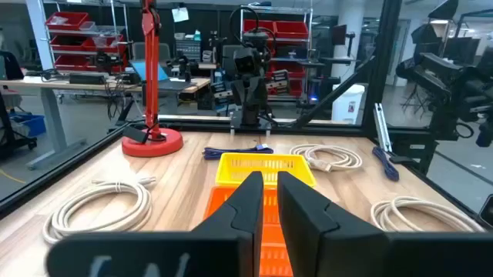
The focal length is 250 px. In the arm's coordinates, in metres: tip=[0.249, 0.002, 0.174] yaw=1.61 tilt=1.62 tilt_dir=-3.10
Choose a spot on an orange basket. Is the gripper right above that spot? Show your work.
Orange basket: pixel (274, 258)
Spot straight below the gripper: below the picture
Offset right in the picture ≈ 0.028 m
Offset up in the picture ≈ 0.147 m
Picture right, in the arm's axes = (cos(yaw), sin(yaw)) = (cos(1.61), sin(1.61)) = (-0.039, 0.999)
Picture up, in the arm's axes = (-sin(yaw), cos(yaw)) = (-0.999, -0.039)
Move = offset right × picture right + offset up × picture up = 0.028 × (-0.039, 0.999) + 0.147 × (-0.999, -0.039) = (-0.148, 0.022) m
Target = tip + move = (0.249, 0.002) + (-0.148, 0.022) = (0.101, 0.024) m
Distance to move = √((-0.148)² + 0.022²) = 0.150 m
Lined up (within 0.02 m)? 0.150 ≥ 0.02, so no
